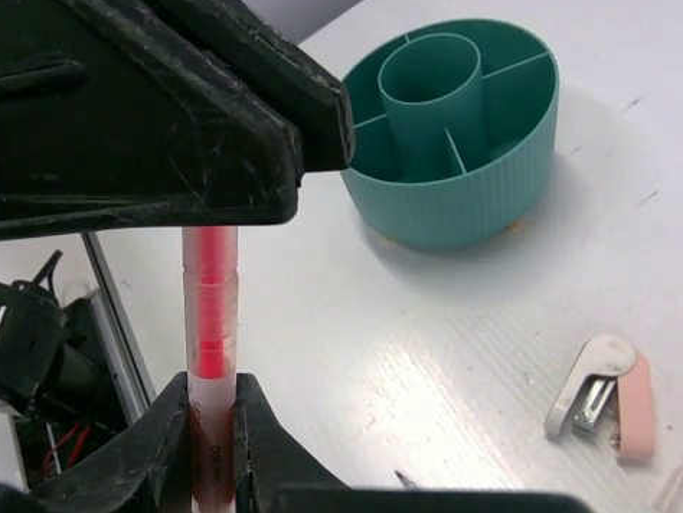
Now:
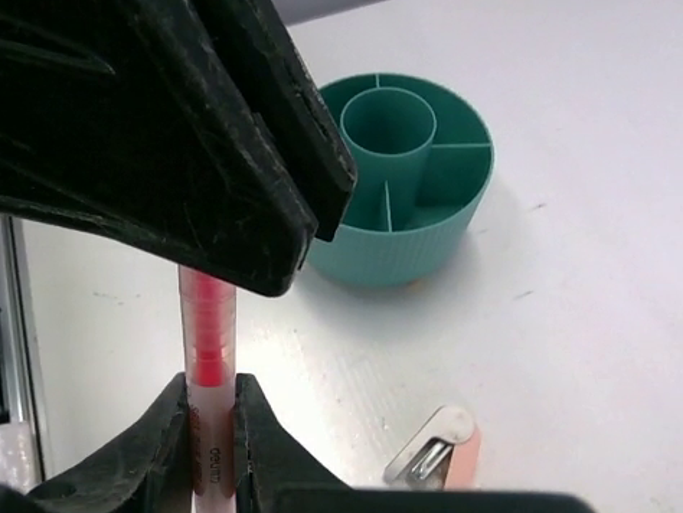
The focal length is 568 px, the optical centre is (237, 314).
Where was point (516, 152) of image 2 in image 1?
[587, 57]
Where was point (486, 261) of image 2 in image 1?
[590, 178]
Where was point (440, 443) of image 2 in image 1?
[599, 380]
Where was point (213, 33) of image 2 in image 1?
moved
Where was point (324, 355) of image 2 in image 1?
[440, 327]
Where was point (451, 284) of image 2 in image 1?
[558, 214]
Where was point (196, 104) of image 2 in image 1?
moved
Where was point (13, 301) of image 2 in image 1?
[127, 364]
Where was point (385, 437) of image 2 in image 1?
[534, 392]
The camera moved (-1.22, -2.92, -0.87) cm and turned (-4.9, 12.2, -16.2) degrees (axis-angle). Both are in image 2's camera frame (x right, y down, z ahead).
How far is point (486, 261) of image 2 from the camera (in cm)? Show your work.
Match in image 1: (590, 178)
Lens distortion: small
Corrected for the turn = (590, 178) rotated by (4.9, -12.2, 16.2) degrees = (472, 223)
Disparity in y = 223 - 261 = -38 px
Pixels from centre = 223 - 314 = -91 px
Depth = (focal length * move down - pixels from centre * move ahead) / disparity = (568 * (-2.92) - (-91) * (-0.87)) / (-38) = (-1658.56 - 79.17) / (-38) = -1737.73 / (-38) = 45.7 cm
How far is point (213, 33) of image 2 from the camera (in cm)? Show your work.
Match in image 1: it moved, so can't triangulate
Depth ≈ 7.5 cm
